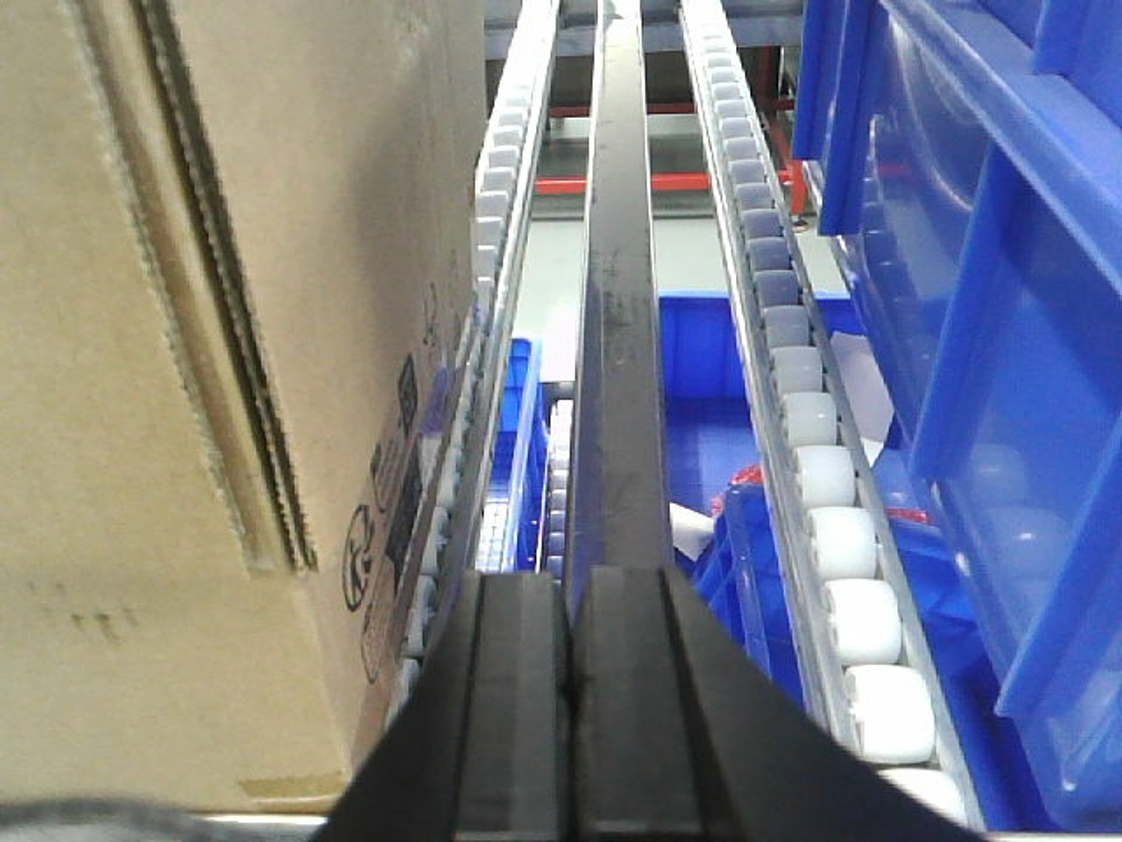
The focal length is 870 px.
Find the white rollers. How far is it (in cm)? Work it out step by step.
Position in the image: (824, 528)
Edges: (813, 545), (876, 540)
Size in pixels = √((876 - 813)² + (545 - 540)²) = 63 px
True size ≈ 2.3 cm
Depth = focal length · true size / size in pixels = 870 · 2.3 / 63 = 31.8 cm
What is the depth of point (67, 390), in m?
0.15
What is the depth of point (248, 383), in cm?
16.4
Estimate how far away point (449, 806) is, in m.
0.07
